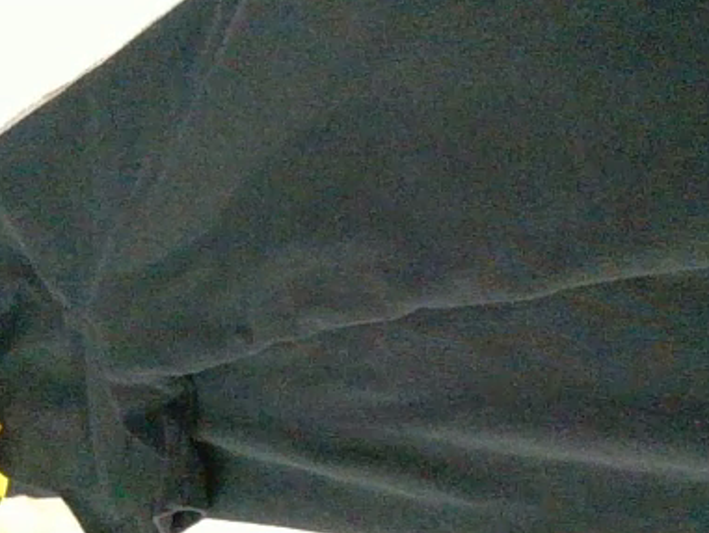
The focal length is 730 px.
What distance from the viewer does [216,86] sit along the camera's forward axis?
28.7cm

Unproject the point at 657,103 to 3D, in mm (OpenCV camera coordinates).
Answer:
(75, -41, 177)

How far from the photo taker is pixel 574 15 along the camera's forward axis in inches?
7.37

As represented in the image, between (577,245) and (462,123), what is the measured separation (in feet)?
0.167

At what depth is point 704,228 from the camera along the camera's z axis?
176 mm

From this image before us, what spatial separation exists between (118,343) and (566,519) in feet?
0.731

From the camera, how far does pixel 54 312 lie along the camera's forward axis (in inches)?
17.24

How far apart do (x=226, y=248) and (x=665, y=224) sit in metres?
0.177

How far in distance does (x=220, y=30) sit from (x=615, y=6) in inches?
6.29

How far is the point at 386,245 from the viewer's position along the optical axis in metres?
0.252

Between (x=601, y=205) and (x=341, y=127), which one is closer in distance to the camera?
(x=601, y=205)

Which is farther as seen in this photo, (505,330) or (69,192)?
(69,192)

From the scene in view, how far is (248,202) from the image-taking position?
11.41 inches

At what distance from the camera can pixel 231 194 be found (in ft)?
0.964

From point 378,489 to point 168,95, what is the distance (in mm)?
182

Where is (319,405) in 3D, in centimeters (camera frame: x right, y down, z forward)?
(-1.4, 5.5, 29.4)

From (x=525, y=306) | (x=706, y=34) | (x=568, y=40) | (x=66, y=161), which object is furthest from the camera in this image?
(x=66, y=161)

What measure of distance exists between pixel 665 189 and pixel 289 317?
152mm

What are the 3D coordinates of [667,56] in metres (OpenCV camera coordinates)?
(0.076, -0.051, 0.173)

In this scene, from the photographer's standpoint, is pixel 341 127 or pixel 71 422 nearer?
pixel 341 127

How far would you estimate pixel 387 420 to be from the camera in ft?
0.878

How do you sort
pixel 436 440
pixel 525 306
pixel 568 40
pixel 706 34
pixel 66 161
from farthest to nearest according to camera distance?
1. pixel 66 161
2. pixel 436 440
3. pixel 525 306
4. pixel 568 40
5. pixel 706 34

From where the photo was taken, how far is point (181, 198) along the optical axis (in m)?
0.310
